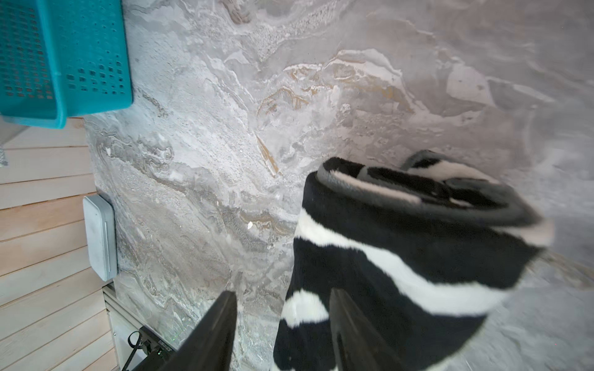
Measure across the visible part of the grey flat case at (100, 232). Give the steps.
Physical size ≈ 21.2 cm
Edges: (96, 194), (106, 281)
Size in pixels = sqrt((106 - 96)^2 + (281 - 194)^2) = 88 px
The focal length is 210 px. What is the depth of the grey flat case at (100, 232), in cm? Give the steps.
Depth = focal length * physical size / size in pixels = 210 * 21.2 / 88 = 50.6 cm
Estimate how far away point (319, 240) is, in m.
0.149
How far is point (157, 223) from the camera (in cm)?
40.7
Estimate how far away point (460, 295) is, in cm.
10.9
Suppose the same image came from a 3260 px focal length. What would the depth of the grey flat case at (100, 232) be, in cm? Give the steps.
Depth = focal length * physical size / size in pixels = 3260 * 21.2 / 88 = 785.4 cm
